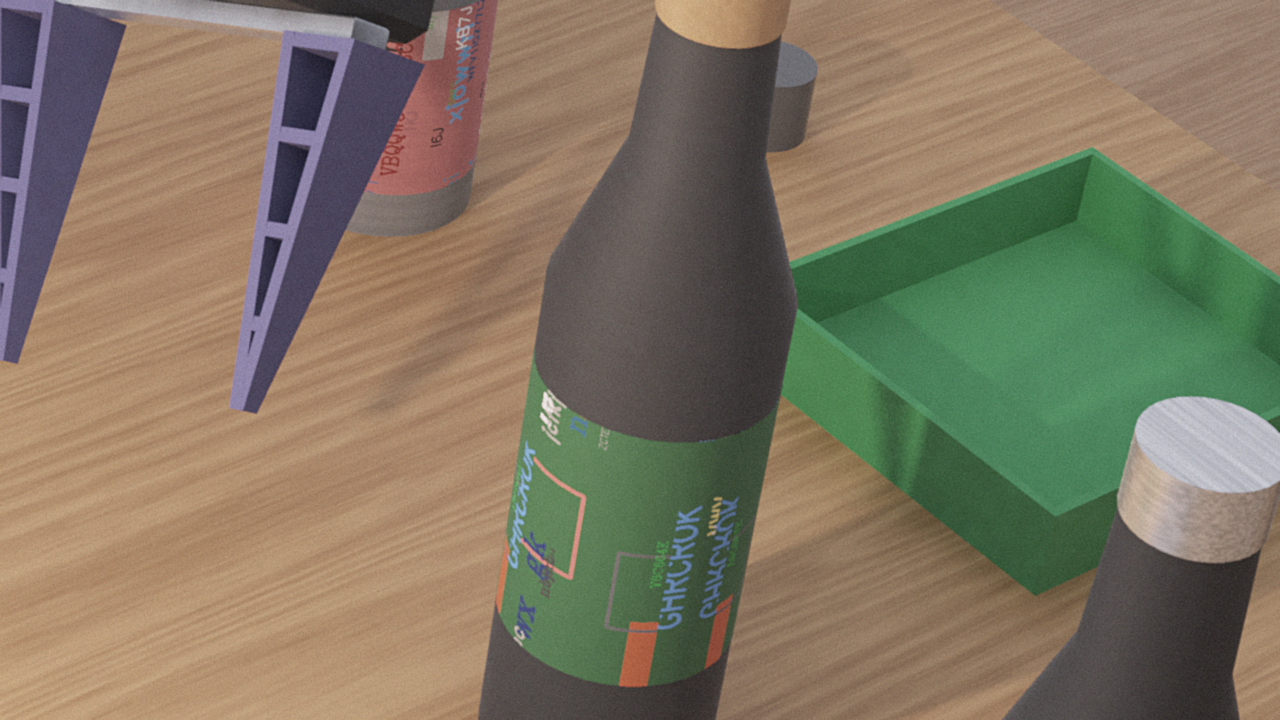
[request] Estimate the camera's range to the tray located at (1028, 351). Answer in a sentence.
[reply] The range from the camera to the tray located at (1028, 351) is 1.198 meters.
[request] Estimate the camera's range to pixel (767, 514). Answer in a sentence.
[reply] The range from the camera to pixel (767, 514) is 1.121 meters.
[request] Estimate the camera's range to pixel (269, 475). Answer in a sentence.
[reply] The range from the camera to pixel (269, 475) is 1.104 meters.
